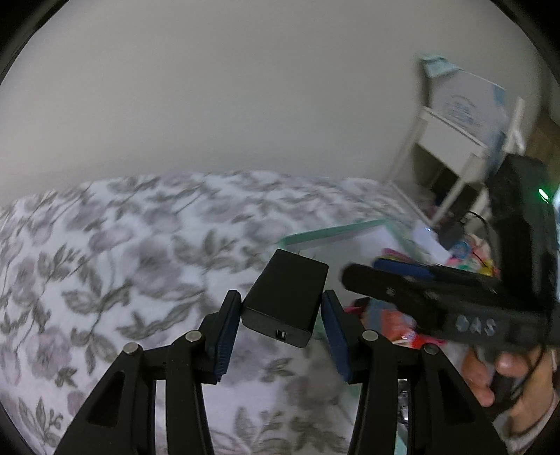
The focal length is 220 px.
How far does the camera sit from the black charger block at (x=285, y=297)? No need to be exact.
11 cm.
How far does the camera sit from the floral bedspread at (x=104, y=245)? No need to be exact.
20 cm.
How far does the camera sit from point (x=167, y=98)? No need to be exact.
24 cm.
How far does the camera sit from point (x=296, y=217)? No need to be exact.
33 cm.
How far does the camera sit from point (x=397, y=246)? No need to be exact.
34 cm.
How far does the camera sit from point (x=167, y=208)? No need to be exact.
26 cm.
